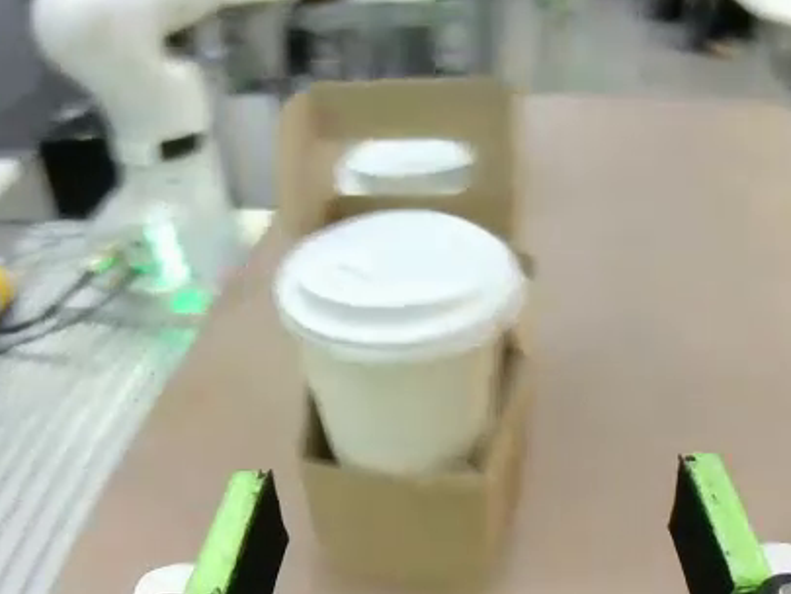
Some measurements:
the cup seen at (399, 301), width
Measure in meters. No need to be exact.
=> Approximately 0.09 meters
